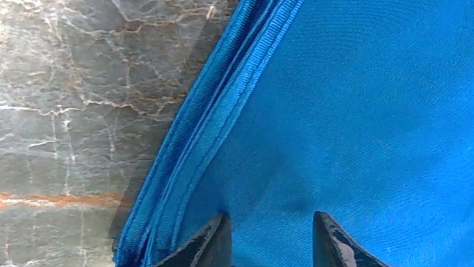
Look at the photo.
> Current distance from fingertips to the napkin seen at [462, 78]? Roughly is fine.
~3 inches.
